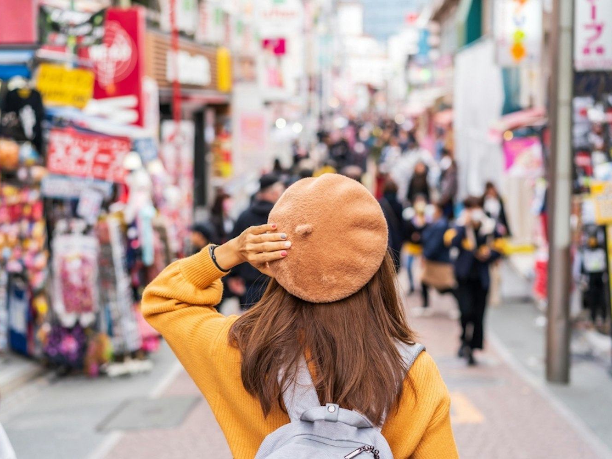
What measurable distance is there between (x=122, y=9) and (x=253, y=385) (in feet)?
32.6

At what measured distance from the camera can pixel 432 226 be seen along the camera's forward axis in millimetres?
11580

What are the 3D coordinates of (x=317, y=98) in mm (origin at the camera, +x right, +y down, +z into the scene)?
(754, -8940, 59412)

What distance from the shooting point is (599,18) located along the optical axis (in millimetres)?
8251

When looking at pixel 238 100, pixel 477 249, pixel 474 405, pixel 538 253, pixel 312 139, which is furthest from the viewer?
pixel 312 139

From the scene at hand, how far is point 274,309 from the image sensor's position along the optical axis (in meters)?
2.21

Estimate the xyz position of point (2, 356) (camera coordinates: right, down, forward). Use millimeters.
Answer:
(-3268, 1374, 9341)

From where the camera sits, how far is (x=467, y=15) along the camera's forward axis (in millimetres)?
26388

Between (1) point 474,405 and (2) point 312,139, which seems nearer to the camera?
(1) point 474,405

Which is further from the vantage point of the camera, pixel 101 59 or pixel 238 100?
pixel 238 100

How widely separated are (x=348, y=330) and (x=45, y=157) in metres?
7.23

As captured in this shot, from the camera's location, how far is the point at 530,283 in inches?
551

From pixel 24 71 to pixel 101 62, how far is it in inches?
116

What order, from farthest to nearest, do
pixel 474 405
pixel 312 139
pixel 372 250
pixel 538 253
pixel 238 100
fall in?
pixel 312 139 → pixel 238 100 → pixel 538 253 → pixel 474 405 → pixel 372 250

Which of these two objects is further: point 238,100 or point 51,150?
point 238,100

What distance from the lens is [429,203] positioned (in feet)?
60.6

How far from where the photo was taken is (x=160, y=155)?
13.0 meters

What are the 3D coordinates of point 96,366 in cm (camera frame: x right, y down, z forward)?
(-221, 145, 914)

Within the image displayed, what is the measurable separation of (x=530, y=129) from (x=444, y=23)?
30074mm

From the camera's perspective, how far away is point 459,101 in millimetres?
26997

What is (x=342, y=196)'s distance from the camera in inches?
83.5

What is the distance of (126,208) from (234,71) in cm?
1480

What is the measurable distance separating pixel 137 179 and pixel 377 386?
7757 millimetres
